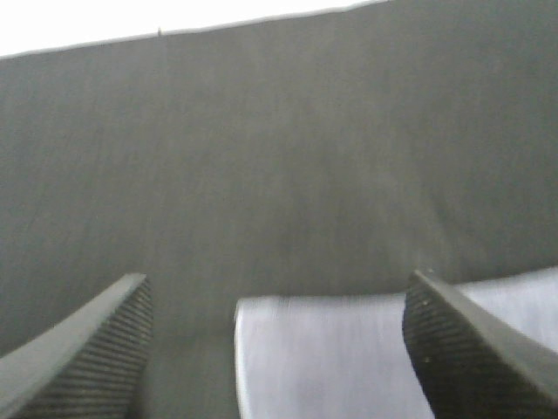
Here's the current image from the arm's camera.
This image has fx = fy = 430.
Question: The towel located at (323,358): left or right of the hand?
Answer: Right for the towel located at (323,358).

